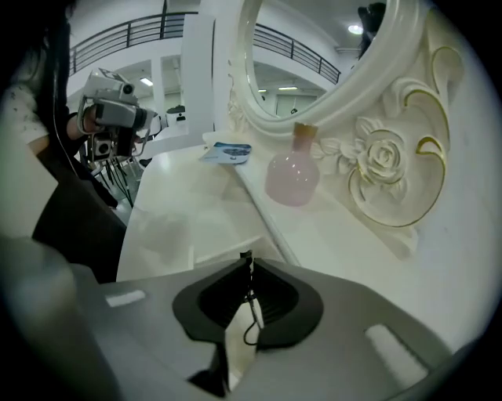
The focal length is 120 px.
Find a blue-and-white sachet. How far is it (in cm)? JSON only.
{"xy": [227, 152], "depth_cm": 29.4}
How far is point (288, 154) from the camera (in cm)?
14.7
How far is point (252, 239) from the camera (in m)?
0.22
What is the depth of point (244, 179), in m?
0.22
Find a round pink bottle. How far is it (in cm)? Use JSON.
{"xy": [292, 176], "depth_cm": 14.5}
